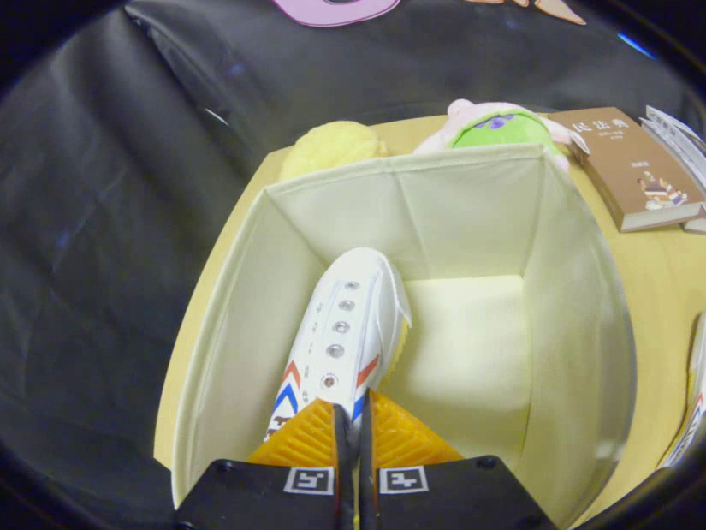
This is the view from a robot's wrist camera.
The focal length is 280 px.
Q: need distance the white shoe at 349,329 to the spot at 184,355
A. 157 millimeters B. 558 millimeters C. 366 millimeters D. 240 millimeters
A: C
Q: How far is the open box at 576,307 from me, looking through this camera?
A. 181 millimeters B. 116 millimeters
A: B
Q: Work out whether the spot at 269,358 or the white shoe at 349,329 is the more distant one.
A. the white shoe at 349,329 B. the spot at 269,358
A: B
